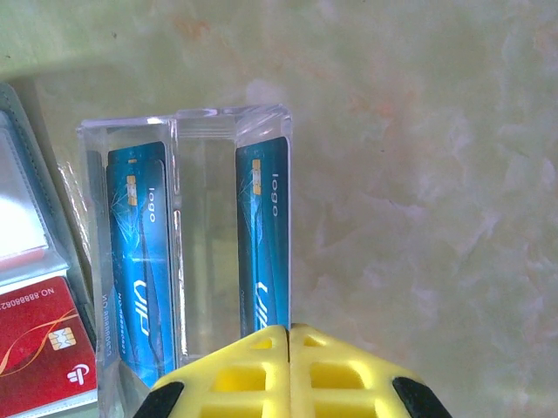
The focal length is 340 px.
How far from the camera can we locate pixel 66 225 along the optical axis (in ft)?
0.51

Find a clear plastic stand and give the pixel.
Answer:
(200, 121)

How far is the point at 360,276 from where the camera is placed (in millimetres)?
158

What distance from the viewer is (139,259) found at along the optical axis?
0.14m

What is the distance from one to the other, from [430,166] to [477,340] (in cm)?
8.7

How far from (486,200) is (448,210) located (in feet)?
0.06

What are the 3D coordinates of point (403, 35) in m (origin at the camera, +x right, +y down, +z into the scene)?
(0.053, -0.076, 0.147)

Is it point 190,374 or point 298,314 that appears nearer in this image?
point 190,374

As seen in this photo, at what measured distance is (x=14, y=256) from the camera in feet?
0.48

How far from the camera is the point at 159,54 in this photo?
147mm

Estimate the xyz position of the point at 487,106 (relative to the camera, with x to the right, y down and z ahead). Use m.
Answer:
(0.092, -0.046, 0.150)

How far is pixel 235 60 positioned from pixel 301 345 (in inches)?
4.78

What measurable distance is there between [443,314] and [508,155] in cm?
8.0

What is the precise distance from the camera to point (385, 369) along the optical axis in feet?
0.22

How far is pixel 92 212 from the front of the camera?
0.504ft

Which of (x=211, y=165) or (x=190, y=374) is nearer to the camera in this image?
(x=190, y=374)

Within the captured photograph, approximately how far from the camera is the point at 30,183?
5.66 inches

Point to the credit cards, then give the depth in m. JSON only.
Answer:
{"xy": [139, 261], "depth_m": 0.137}
